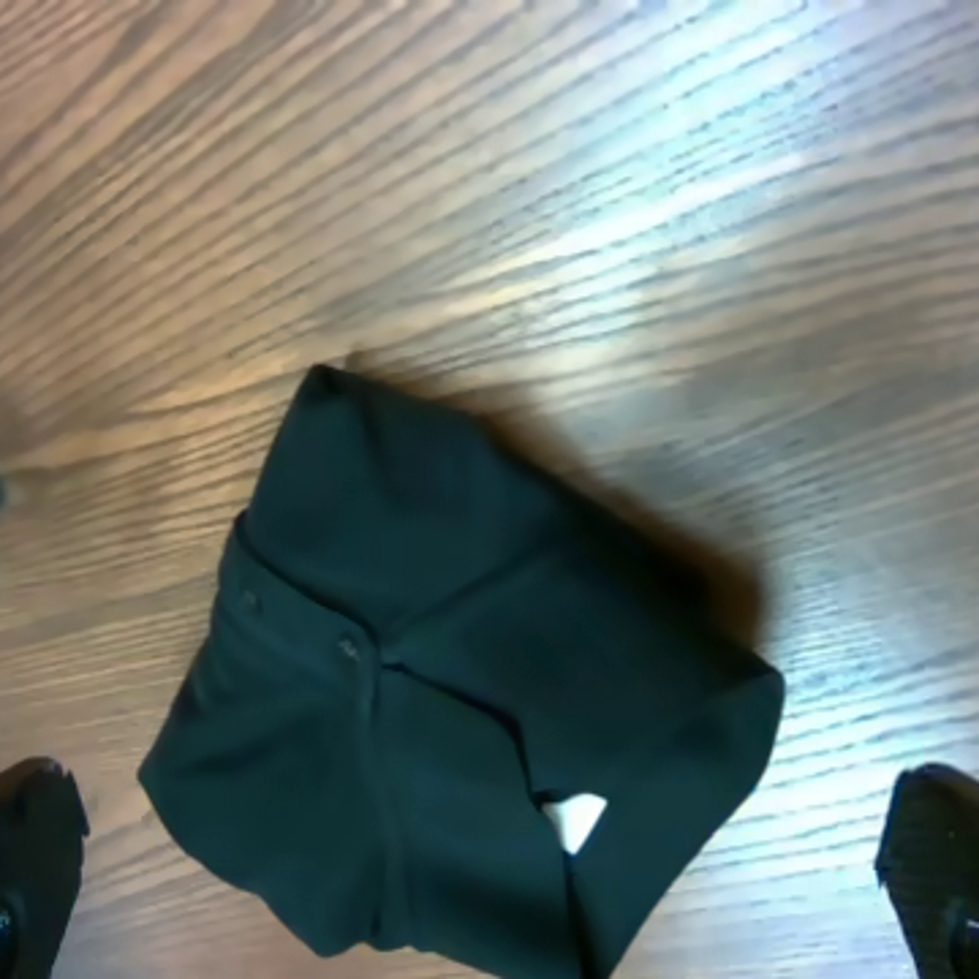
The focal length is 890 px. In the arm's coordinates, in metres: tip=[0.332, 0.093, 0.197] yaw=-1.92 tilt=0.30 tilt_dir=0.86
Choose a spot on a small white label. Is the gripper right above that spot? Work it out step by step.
Small white label: pixel (572, 814)
Going straight down, the gripper lands at: (663, 395)
Offset right in the image ~ -0.016 m
Offset up in the image ~ -0.131 m
Image right, in the arm's axes = (cos(yaw), sin(yaw)) = (cos(-1.92), sin(-1.92)) = (-0.342, -0.940)
Image up, in the arm's axes = (-sin(yaw), cos(yaw)) = (0.940, -0.342)
Move = offset right * image right + offset up * image up = -0.016 * (-0.342, -0.940) + (-0.131) * (0.940, -0.342) = (-0.118, 0.060) m
Goal = tip + move = (0.332, 0.093) + (-0.118, 0.060) = (0.214, 0.153) m
Length of the move = sqrt((-0.118)**2 + 0.060**2) = 0.132 m
Lined up (within 0.02 m)? 0.132 >= 0.02, so no
